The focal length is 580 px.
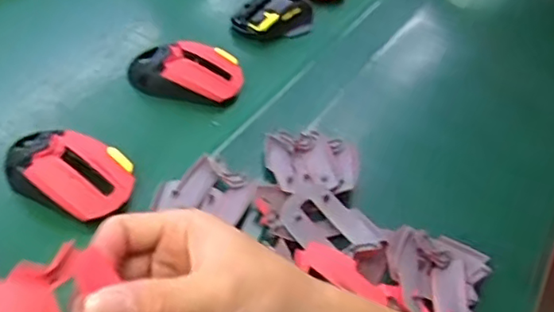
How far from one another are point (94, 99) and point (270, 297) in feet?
1.195

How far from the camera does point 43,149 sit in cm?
47.4

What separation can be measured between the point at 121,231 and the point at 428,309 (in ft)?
0.837

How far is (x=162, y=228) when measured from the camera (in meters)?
0.304

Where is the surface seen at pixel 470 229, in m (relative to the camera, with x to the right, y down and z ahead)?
(0.191, 0.072, 0.577)

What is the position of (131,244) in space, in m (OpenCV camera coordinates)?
(-0.075, 0.046, 0.304)

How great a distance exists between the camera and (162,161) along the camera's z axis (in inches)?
21.67

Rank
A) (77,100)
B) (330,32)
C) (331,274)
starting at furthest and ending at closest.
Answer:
(330,32) > (77,100) > (331,274)

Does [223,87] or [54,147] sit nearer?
[54,147]

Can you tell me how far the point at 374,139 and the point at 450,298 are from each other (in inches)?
7.25

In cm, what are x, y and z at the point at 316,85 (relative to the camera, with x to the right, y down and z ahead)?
(4.3, -7.5, 62.0)

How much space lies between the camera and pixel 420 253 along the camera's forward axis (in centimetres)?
47.2

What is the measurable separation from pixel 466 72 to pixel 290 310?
48.4 centimetres

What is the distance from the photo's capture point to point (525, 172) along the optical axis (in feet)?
1.931

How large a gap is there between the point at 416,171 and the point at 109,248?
364mm

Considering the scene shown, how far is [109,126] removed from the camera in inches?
22.21

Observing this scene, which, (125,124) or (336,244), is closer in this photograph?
(336,244)

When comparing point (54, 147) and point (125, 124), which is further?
point (125, 124)

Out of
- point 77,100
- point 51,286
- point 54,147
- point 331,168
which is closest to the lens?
point 51,286

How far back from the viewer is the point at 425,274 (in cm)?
47.4

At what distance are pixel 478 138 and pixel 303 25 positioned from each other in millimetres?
252

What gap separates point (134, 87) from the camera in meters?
0.596

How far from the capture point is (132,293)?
0.266m
